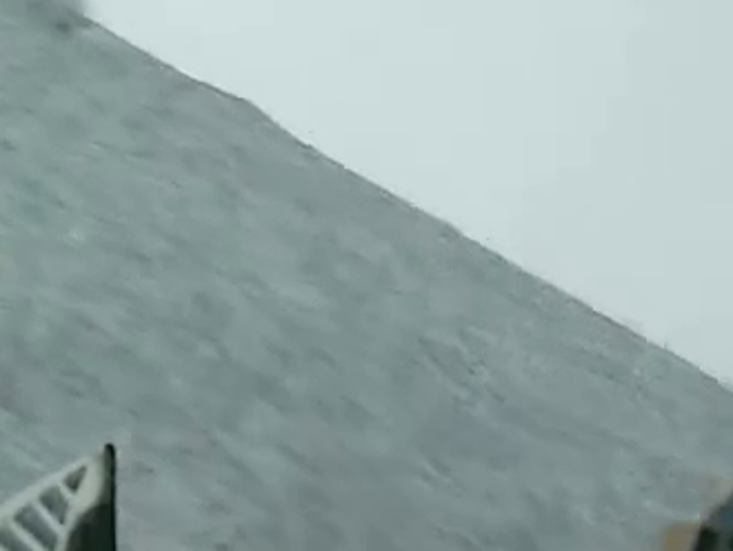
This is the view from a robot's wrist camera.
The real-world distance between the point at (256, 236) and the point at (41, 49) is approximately 4 inches.
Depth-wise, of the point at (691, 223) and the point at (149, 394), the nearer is the point at (149, 394).
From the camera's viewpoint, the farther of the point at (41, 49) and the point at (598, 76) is the point at (598, 76).
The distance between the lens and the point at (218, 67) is 19 inches.
